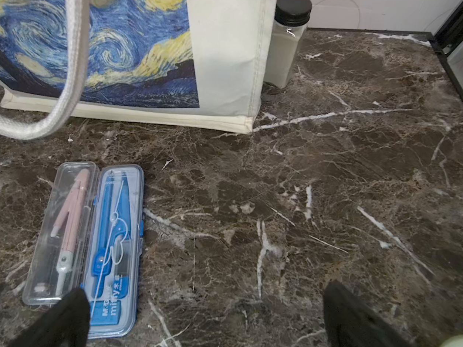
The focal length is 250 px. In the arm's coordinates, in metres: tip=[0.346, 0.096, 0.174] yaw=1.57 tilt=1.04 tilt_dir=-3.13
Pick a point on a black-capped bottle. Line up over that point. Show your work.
Black-capped bottle: at (290, 36)
Where the gripper would land: (210, 315)
Gap right in the image ≈ 0.098 m
Gap up in the image ≈ 0.264 m
Image right, in the arm's axes = (cos(yaw), sin(yaw)) = (cos(1.57), sin(1.57)) = (0.001, 1.000)
Image up, in the arm's axes = (-sin(yaw), cos(yaw)) = (-1.000, 0.001)
Move = gap right × image right + gap up × image up = 0.098 × (0.001, 1.000) + 0.264 × (-1.000, 0.001) = (-0.264, 0.098) m
Goal = tip + move = (0.346, 0.096) + (-0.264, 0.098) = (0.082, 0.194) m
Distance to move = √((-0.264)² + 0.098²) = 0.282 m
Lined up before moving (within 0.02 m)? 0.282 ≥ 0.02, so no
